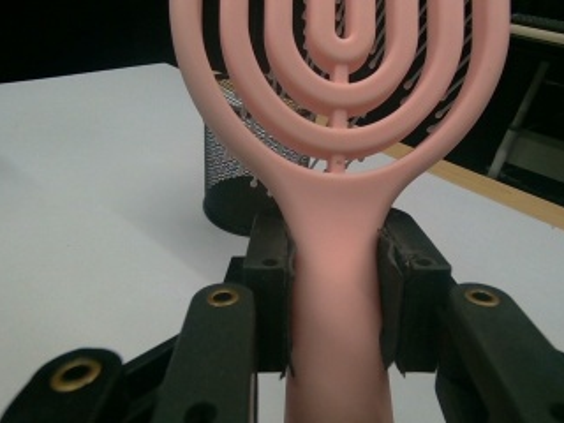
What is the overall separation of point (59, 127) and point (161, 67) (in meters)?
0.261

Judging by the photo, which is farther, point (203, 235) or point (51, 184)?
point (51, 184)

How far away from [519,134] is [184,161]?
1.538 meters

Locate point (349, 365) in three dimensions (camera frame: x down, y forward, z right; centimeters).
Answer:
(3.3, 8.2, 1.5)

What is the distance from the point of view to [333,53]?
92 mm

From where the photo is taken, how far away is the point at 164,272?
0.253 metres

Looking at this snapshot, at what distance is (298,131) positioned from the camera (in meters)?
0.090

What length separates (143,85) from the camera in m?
0.543

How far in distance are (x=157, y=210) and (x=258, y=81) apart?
9.37 inches

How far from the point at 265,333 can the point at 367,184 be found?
0.042m

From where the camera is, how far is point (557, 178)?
1.467 m

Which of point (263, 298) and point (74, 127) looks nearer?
point (263, 298)

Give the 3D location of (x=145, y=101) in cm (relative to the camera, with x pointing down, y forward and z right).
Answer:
(-14.1, 49.6, -17.4)

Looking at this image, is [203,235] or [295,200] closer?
[295,200]

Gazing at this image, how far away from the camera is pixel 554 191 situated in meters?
1.737

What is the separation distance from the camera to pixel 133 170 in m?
0.354

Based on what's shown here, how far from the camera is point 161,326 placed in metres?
0.218

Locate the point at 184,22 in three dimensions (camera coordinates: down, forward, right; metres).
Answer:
(-0.043, 0.087, -0.022)

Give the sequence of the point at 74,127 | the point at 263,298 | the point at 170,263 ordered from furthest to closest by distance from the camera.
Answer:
1. the point at 74,127
2. the point at 170,263
3. the point at 263,298

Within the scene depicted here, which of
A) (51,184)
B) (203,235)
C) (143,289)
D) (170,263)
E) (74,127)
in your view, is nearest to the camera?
(143,289)

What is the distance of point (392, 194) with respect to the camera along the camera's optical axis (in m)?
0.091

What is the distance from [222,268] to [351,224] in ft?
0.604

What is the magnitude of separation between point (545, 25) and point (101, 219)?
1.444 m
